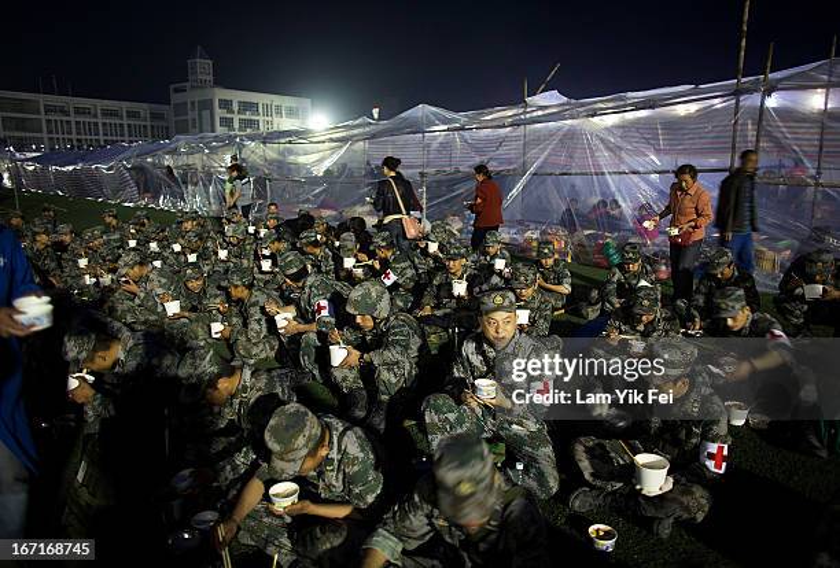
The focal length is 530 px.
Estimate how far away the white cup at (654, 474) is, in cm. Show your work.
Edges: (651, 453), (651, 495)
Physical size ≈ 27.2 cm
Size in pixels = 495 − 453 = 42 px
Distance = focal length × physical size / size in pixels = 530 × 27.2 / 42 = 343.2 cm
